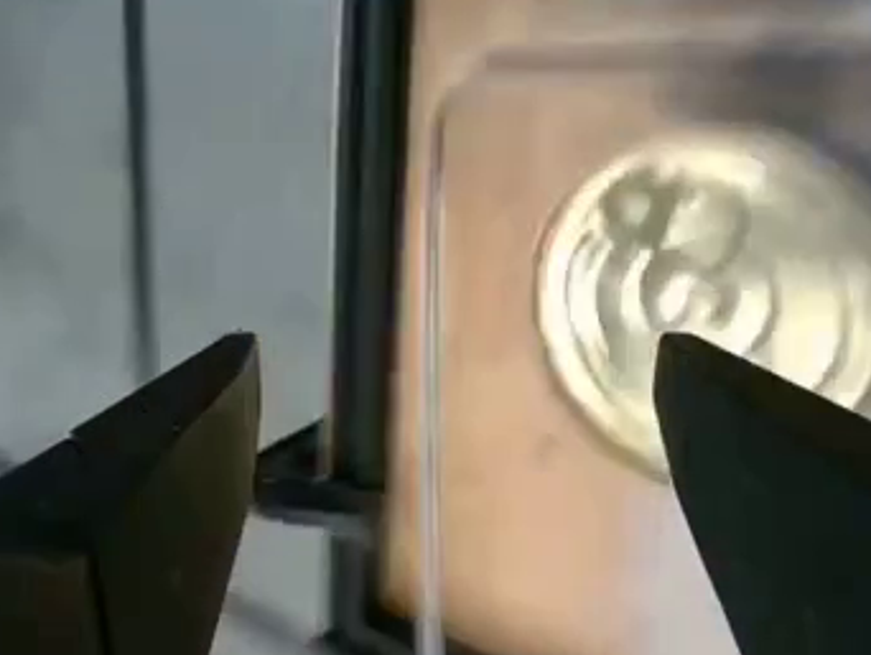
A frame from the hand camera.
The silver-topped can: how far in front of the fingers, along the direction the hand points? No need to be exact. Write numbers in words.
Twelve centimetres
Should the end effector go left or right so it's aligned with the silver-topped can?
Right
